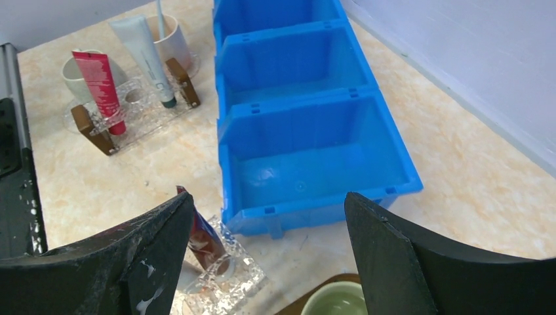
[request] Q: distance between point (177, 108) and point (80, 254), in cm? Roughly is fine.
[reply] roughly 49 cm
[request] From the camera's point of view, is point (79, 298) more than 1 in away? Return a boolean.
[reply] true
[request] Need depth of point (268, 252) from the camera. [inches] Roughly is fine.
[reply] roughly 16 in
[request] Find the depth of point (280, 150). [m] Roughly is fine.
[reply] roughly 0.46 m
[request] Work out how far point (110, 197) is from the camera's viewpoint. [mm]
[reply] roughly 457 mm
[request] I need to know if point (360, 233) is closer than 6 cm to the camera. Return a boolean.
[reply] false
